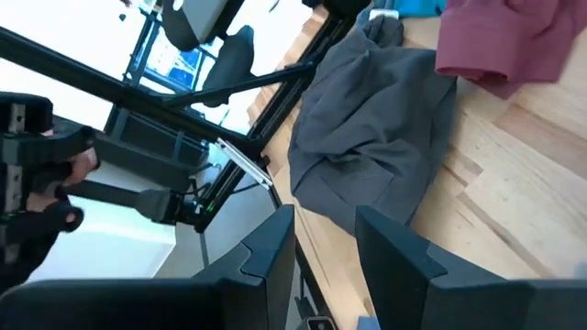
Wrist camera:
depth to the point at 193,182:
2918 millimeters
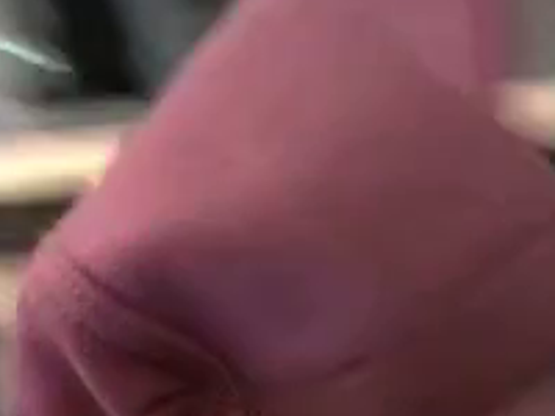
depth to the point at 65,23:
2457 millimeters
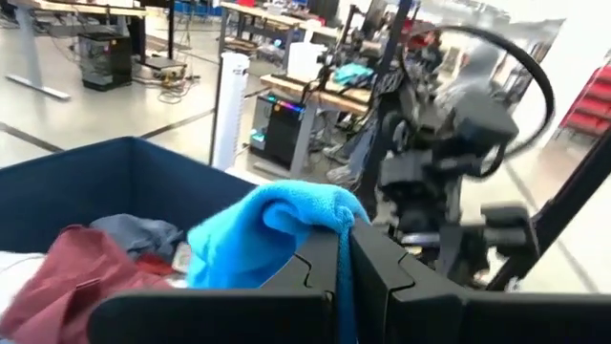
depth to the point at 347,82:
2356 millimeters
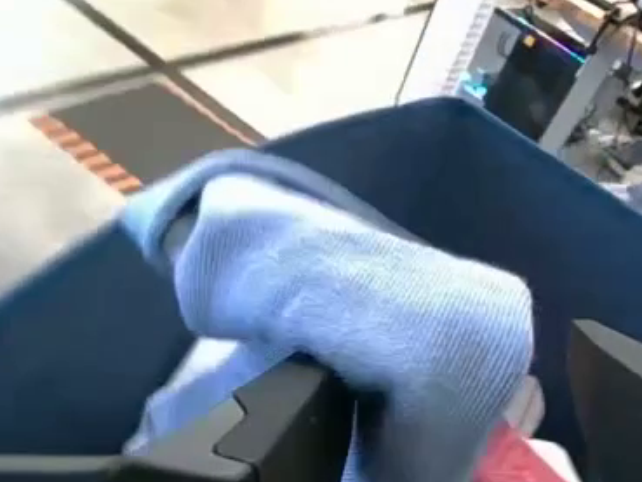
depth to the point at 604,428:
83 millimeters
